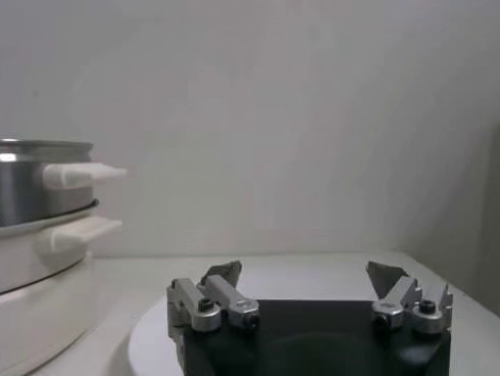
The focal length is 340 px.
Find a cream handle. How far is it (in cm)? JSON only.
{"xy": [64, 175], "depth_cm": 30.8}
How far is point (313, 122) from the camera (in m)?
0.68
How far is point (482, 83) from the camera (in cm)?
70.3
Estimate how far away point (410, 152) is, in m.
0.70
